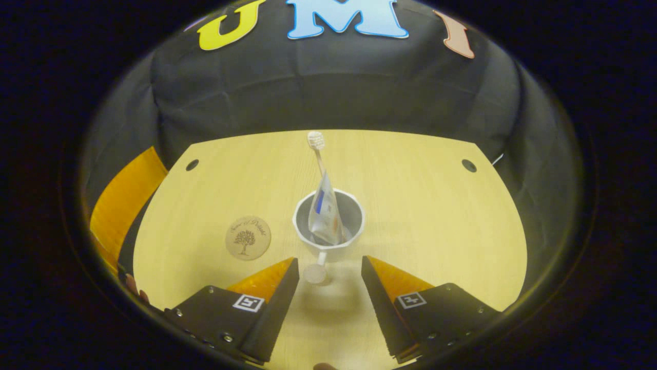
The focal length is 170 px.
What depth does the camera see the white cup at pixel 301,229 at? I'd estimate 165 mm.
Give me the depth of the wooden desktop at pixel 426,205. It's 266 mm away.
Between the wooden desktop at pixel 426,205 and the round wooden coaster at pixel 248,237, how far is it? Around 321 mm, point to point.
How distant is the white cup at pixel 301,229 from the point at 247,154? It's about 331 mm.
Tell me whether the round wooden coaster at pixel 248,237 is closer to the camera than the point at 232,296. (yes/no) no
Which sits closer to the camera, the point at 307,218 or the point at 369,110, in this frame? The closer one is the point at 307,218.
